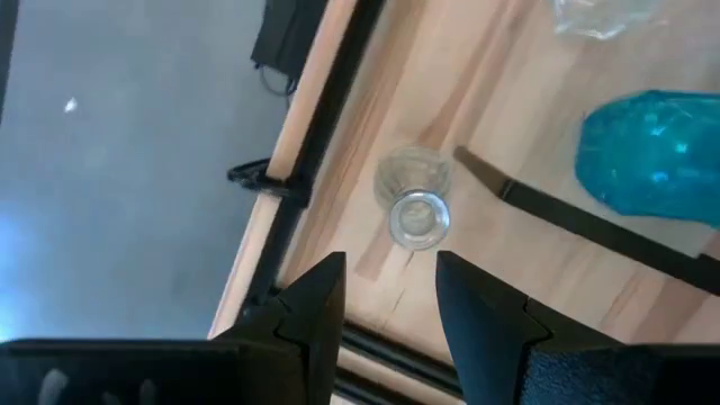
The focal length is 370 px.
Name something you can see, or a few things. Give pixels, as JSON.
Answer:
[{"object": "small clear vase", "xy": [414, 207]}]

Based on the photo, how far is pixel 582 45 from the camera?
25.8 centimetres

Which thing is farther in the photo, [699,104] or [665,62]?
[665,62]

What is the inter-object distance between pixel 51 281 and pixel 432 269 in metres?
1.770

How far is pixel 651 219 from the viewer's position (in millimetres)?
278

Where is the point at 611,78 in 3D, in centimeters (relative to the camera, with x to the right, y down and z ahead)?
(18.0, -9.2, 26.0)

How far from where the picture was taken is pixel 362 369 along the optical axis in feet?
1.239

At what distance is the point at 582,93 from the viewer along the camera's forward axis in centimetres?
26.5

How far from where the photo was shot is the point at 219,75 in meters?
1.198

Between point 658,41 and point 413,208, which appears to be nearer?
point 413,208

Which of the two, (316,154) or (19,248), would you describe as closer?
(316,154)

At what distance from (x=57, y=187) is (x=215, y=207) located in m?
0.636

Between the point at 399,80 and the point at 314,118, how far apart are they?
8.3cm

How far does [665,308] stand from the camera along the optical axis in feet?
1.102

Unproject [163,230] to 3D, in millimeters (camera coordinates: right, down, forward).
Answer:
(-744, 92, 1356)

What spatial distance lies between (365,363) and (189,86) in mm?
1171

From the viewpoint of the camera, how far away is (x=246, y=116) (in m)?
1.218

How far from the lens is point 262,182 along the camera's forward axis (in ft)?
1.054
